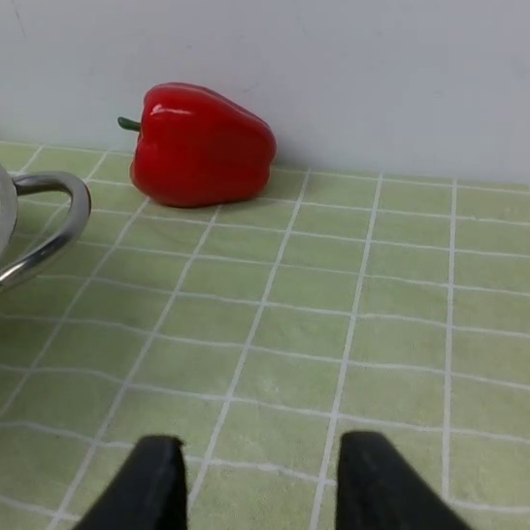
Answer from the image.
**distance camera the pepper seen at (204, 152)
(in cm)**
53.2cm or so.

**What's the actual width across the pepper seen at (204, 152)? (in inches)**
It measures about 3.4in.

